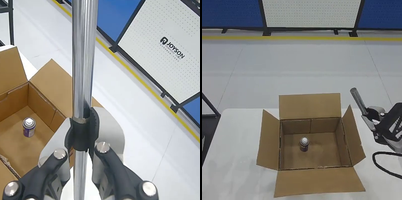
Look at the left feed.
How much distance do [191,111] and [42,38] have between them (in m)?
2.560

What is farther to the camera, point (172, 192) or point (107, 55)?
point (107, 55)

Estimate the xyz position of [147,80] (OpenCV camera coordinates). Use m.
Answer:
(0.834, -0.315, 2.518)

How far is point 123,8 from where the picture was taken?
7.338 ft

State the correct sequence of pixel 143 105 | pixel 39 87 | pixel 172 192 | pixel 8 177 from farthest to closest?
pixel 143 105 > pixel 172 192 > pixel 39 87 > pixel 8 177

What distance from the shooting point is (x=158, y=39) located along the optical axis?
2.151 m

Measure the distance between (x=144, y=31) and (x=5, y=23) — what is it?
6.616 ft

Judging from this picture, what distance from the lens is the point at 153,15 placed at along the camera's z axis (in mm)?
2067

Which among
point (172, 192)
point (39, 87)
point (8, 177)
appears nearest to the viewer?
point (8, 177)

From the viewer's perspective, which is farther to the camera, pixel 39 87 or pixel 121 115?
pixel 121 115

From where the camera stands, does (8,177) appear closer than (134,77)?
Yes

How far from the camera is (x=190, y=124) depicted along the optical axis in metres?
2.341

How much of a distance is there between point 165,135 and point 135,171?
796 mm

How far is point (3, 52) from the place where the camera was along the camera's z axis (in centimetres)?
37.3

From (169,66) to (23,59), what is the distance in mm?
2157

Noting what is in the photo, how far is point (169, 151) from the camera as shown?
1.736 m

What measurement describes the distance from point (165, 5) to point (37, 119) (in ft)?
7.451

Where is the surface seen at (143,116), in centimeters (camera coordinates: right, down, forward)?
(57.4, 25.3, 187.5)

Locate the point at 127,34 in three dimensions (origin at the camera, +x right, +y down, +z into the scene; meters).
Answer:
(0.449, -1.081, 2.378)

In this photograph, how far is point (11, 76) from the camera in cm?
41.5

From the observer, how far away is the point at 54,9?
246.9cm

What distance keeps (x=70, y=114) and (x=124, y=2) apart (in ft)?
7.807

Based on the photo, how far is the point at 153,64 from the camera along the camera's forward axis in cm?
235.2
